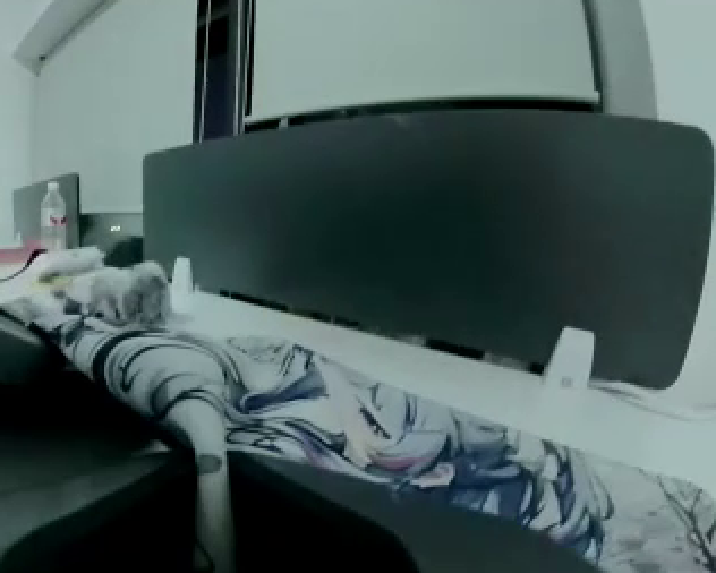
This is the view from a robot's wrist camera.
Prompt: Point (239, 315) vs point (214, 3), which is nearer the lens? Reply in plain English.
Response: Point (239, 315) is closest.

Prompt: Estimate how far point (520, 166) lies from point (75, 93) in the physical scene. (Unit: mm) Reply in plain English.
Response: ~1469 mm

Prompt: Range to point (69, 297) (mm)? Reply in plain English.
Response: Maybe 231 mm.

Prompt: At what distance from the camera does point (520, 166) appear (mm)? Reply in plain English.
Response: About 324 mm.

